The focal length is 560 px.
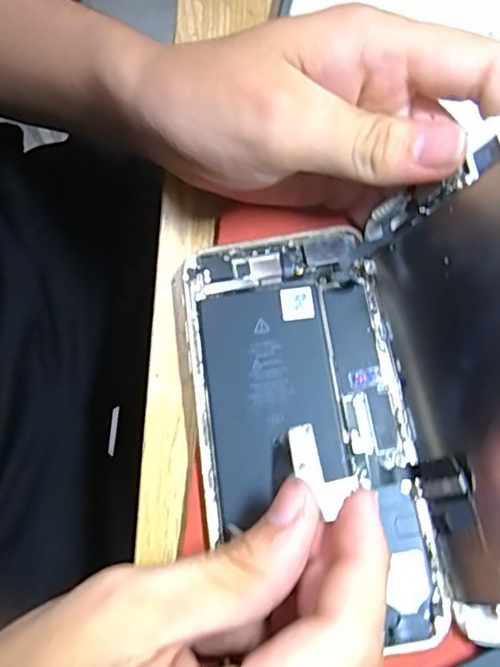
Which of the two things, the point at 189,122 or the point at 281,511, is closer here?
the point at 281,511

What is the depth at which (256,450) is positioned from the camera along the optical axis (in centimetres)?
20.6

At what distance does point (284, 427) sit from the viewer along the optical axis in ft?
0.676

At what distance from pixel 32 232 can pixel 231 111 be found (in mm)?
267

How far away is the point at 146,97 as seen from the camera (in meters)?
0.202

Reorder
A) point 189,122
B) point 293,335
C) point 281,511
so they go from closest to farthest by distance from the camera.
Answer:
point 281,511 → point 189,122 → point 293,335

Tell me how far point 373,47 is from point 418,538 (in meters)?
0.162

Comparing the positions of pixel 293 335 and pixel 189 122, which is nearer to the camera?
pixel 189 122

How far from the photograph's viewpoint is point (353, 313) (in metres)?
0.217

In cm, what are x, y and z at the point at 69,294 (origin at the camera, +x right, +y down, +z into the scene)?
(-12.5, -2.8, 40.6)

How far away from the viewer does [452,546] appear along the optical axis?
0.178 metres

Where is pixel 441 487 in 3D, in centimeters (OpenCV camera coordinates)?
(6.4, 5.1, 18.1)

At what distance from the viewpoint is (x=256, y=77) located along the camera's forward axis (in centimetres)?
17.4

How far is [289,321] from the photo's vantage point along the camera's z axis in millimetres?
220

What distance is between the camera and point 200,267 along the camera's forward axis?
0.231 meters

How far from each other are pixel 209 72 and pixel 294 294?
0.281 feet

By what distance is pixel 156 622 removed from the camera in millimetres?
142

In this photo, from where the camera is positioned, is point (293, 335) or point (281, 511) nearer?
point (281, 511)

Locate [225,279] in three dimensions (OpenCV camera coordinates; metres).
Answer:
(-0.009, -0.023, 0.231)

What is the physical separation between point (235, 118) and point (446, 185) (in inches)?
2.86

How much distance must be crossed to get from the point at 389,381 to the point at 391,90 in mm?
102

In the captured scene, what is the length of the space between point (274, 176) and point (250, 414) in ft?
0.286

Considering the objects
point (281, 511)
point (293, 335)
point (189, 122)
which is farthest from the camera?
point (293, 335)
